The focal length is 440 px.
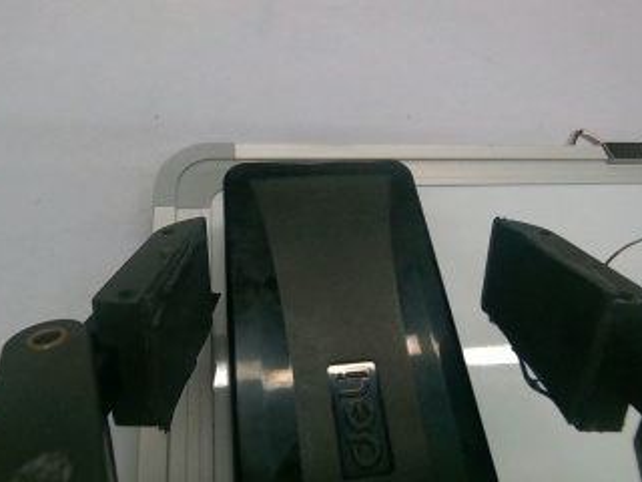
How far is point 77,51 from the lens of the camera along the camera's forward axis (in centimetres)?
17.2

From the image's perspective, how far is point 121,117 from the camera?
6.30 inches

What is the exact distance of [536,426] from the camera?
12.5cm

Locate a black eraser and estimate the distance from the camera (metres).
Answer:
(330,332), 0.095 metres

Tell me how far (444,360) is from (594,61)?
8.08 inches

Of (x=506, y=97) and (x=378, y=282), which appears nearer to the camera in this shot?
(x=378, y=282)

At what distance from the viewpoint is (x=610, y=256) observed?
0.513 feet

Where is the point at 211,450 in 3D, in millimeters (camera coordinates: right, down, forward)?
(-27, 52, 106)

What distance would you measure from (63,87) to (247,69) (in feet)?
0.237

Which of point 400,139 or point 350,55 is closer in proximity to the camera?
point 400,139

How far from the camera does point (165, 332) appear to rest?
70mm

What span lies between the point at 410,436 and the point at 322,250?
0.044m

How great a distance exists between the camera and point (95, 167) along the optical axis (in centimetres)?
14.8

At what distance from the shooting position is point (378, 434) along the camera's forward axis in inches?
3.38

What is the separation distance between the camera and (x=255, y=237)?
10.4cm

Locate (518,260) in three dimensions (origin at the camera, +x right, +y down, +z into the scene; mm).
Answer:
(39, 4, 87)

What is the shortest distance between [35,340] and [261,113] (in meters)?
0.129

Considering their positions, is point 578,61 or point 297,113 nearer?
point 297,113
